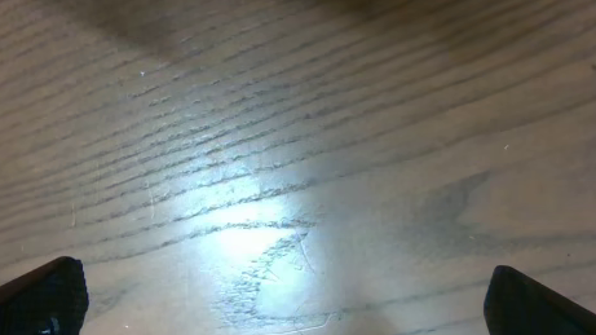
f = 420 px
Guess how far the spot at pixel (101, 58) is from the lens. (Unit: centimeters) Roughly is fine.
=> 14cm
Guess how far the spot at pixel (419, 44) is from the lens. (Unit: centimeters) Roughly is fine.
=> 15cm
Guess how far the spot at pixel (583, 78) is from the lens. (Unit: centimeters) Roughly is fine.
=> 16cm
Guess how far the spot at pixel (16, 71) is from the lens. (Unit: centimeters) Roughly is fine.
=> 14cm
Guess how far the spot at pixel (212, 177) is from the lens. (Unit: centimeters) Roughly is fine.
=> 16cm
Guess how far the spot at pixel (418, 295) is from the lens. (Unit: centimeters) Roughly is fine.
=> 19cm
